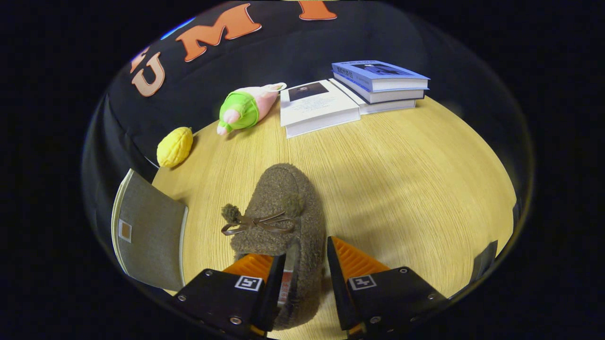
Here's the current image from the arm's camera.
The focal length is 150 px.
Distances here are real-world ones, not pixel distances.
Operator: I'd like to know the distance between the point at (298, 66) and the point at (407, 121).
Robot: about 48.3 cm
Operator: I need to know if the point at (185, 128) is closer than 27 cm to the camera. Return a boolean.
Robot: false
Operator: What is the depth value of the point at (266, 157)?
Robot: about 29.2 cm
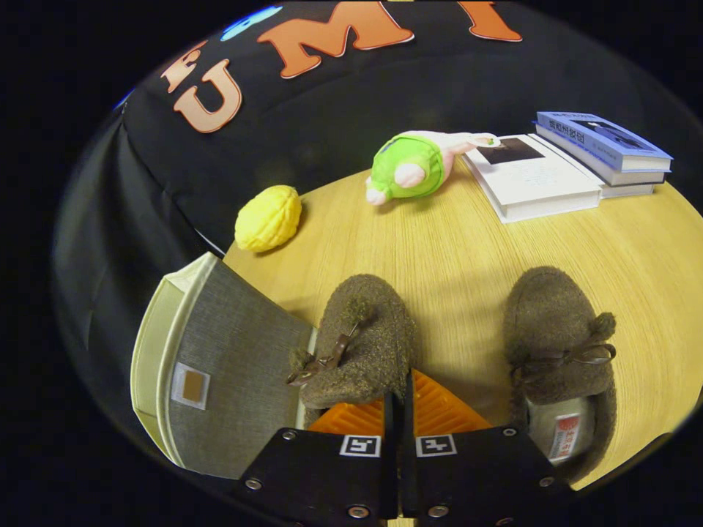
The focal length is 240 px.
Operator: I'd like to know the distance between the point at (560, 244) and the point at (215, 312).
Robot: about 35.8 cm
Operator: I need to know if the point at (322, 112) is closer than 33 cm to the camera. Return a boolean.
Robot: false
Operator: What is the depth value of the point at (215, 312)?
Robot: about 17.2 cm
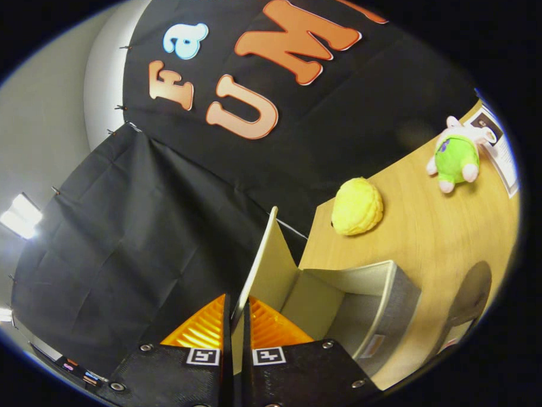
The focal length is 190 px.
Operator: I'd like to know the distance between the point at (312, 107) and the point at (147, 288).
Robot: about 113.4 cm
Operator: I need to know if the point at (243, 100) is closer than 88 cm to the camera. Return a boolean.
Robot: true
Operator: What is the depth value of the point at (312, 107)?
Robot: about 58.7 cm
